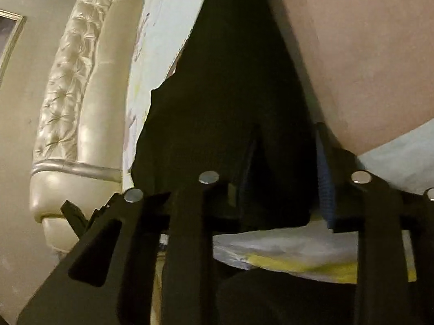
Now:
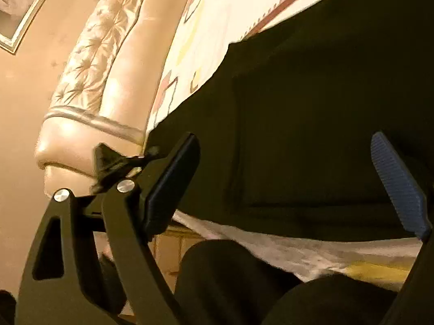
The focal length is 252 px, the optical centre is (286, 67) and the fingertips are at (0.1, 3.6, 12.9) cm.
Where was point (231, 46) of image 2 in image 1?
[152, 92]
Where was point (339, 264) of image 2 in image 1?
[242, 256]
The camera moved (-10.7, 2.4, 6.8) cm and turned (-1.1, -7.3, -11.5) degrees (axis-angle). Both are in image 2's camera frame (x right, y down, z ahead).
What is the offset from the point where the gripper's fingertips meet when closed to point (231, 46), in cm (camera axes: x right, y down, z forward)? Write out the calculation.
Match in image 1: (152, 92)
Lens distortion: too large to triangulate
Depth ≈ 36.3 cm
Right of the camera ≈ -8.1 cm
Down from the camera ≈ -3.2 cm
From the fingertips = (right, down, depth) - fingertips = (-8.1, -3.2, 36.3) - (0.1, 3.6, 12.9) = (-8.2, -6.8, 23.4) cm
Between the fingers? no
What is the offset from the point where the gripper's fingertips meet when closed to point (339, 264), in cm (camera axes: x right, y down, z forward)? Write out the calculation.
Match in image 1: (242, 256)
Lens distortion: too large to triangulate
Depth ≈ 16.2 cm
Right of the camera ≈ 4.5 cm
Down from the camera ≈ 16.8 cm
From the fingertips = (right, down, depth) - fingertips = (4.5, 16.8, 16.2) - (0.1, 3.6, 12.9) = (4.4, 13.2, 3.3) cm
Between the fingers? no
